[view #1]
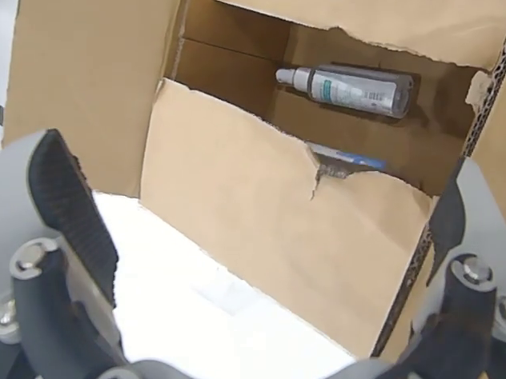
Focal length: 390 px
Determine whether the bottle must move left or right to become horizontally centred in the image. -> left
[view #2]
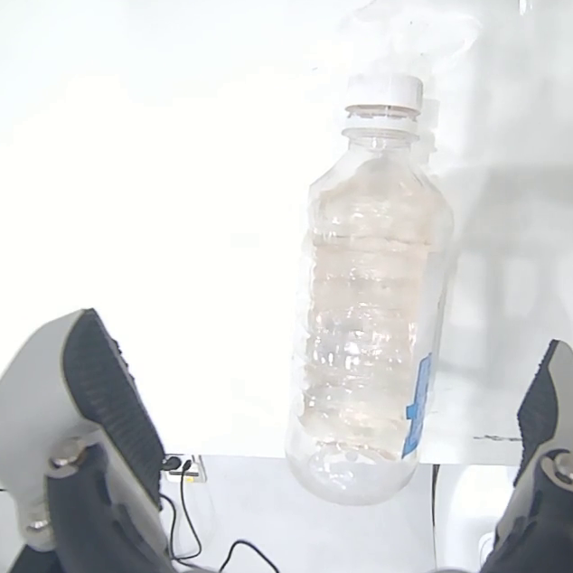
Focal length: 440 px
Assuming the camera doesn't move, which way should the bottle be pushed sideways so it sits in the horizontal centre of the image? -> left
